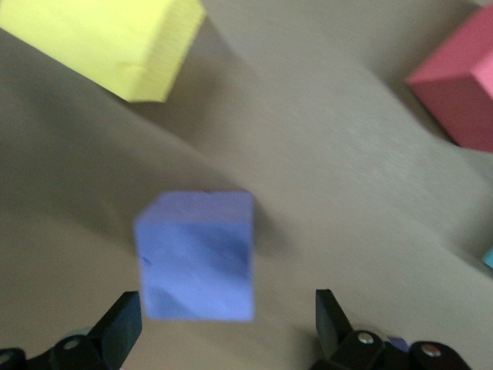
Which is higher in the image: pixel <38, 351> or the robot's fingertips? the robot's fingertips
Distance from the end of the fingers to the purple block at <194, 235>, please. 1.6 inches
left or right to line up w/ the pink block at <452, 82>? right
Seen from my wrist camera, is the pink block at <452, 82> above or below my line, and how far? 4.4 inches up
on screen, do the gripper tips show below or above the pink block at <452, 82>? below
